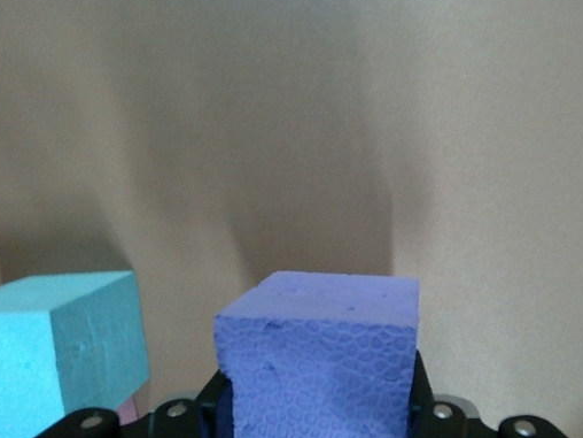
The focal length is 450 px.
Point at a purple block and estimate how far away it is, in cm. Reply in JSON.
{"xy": [316, 347], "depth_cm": 12.5}
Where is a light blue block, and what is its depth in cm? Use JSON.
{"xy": [63, 333], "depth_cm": 17.6}
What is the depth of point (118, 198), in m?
0.223
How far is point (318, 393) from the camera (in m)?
0.126
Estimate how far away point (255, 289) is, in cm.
15.5
